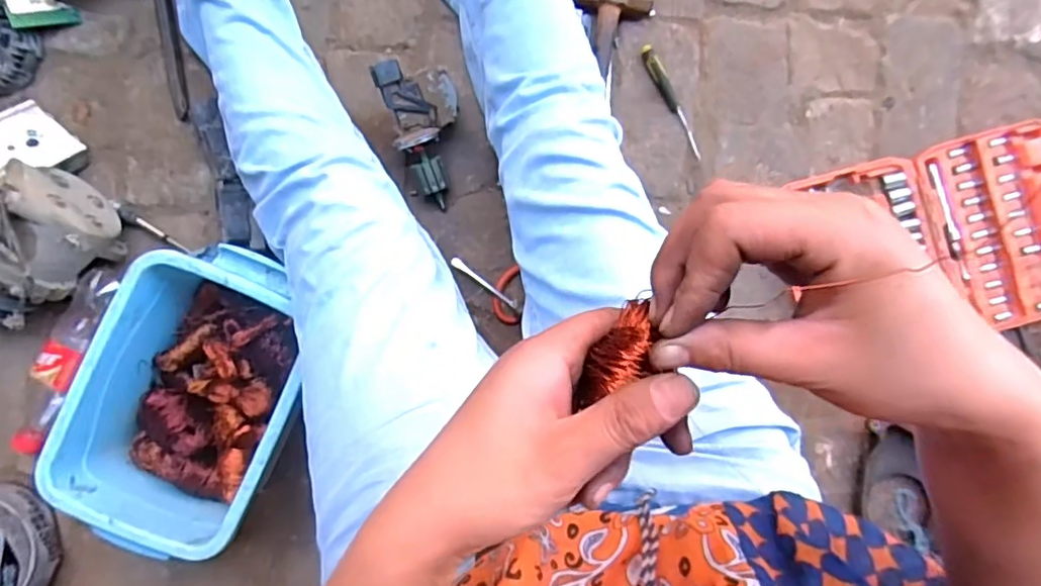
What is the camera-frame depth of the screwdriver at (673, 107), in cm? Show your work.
Edges: (643, 45), (701, 160)
True size parallel to the image plane: about 16.1 cm
Size in the image = sqrt((701 - 643)^2 + (160 - 45)^2) = 129 px
Focal length: about 610 px
Distance = focal length * true size / size in the image = 610 * 16.1 / 129 = 76.1 cm
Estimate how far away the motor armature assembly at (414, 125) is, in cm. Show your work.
Edges: (393, 58), (444, 210)
True size parallel to the image plane: about 18.7 cm
Size in the image = sqrt((444 - 393)^2 + (210 - 58)^2) = 160 px
Distance = focal length * true size / size in the image = 610 * 18.7 / 160 = 71.3 cm
